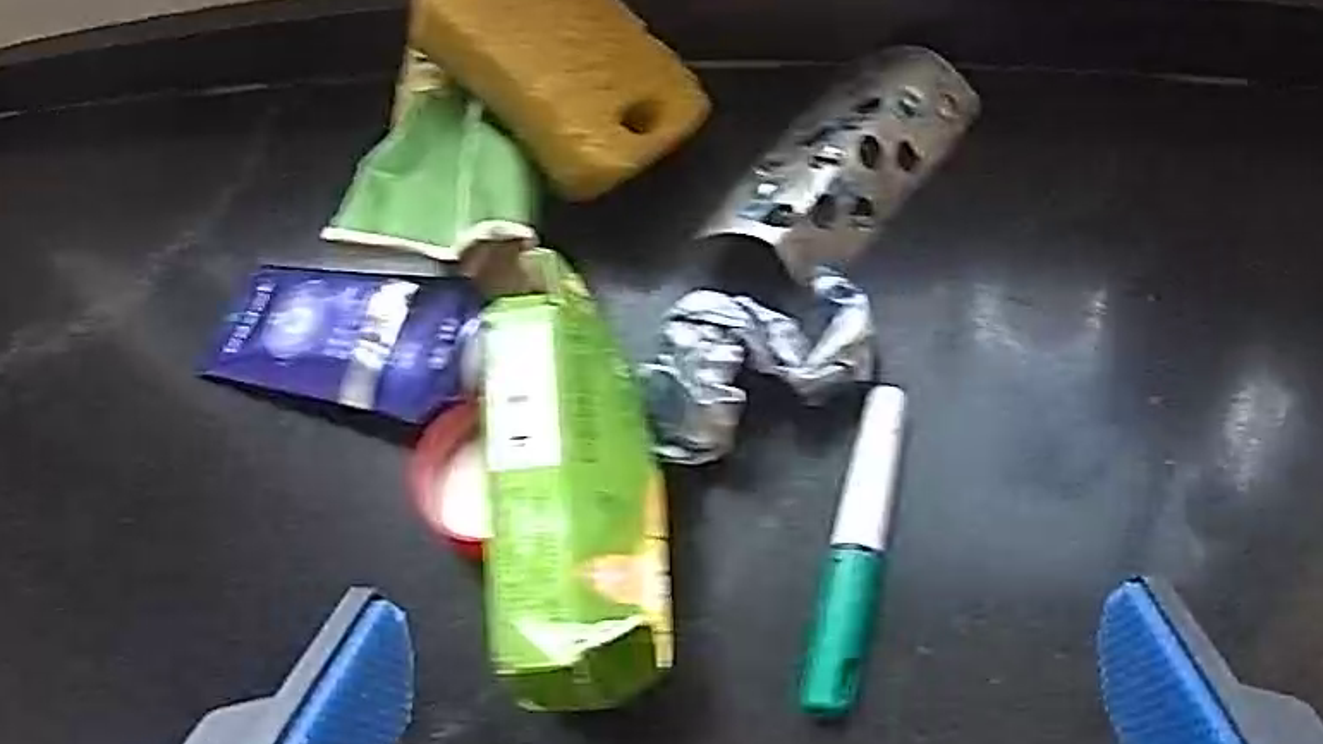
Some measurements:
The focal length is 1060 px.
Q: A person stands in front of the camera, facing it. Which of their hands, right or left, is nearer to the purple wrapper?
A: right
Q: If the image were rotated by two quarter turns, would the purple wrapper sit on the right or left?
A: right
